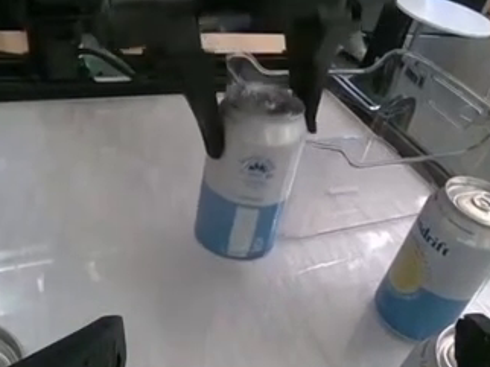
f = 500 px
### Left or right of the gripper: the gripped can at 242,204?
Left.

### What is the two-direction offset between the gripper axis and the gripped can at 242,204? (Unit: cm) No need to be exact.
Left: 1 centimeter and down: 4 centimeters.

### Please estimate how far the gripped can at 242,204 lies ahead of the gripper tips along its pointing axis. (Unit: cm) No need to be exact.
About 25 centimeters.

